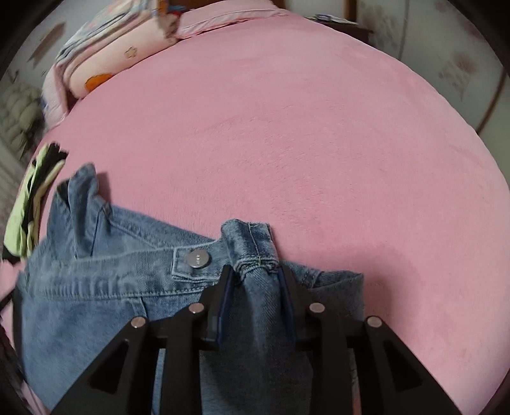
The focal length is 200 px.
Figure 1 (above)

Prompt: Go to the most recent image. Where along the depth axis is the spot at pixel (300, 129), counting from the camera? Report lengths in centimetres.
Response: about 17.9 cm

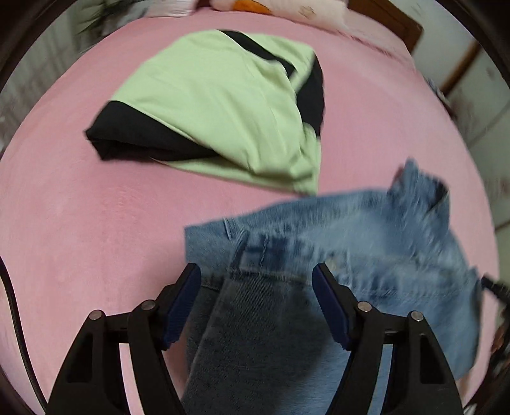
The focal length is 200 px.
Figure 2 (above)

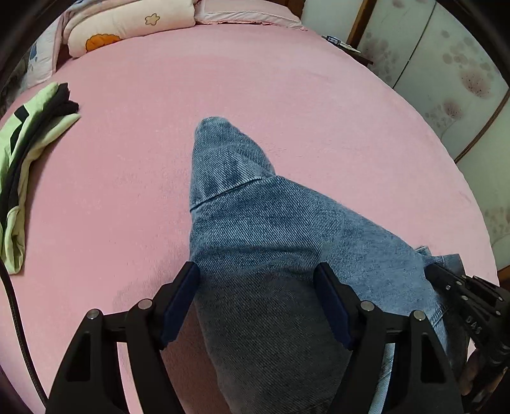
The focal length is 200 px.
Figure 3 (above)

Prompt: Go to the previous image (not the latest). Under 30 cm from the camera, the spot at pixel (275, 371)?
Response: yes

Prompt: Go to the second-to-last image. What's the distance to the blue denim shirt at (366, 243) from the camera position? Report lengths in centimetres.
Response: about 19.0 cm

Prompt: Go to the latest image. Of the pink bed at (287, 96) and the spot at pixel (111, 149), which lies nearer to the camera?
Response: the spot at pixel (111, 149)

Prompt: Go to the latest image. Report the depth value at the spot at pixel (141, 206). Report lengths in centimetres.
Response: about 12.9 cm

